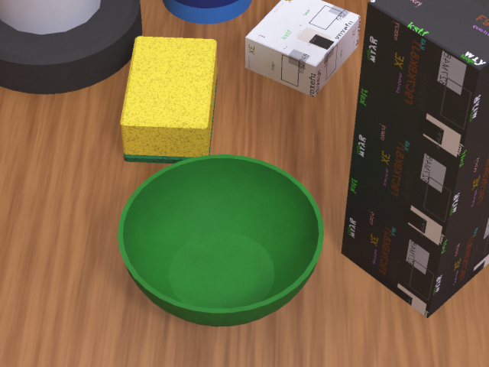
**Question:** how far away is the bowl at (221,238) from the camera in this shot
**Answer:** 71.2 cm from the camera.

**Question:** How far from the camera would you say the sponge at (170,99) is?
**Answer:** Around 74.8 cm.

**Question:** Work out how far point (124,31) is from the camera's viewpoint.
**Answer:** The depth is 80.1 cm.

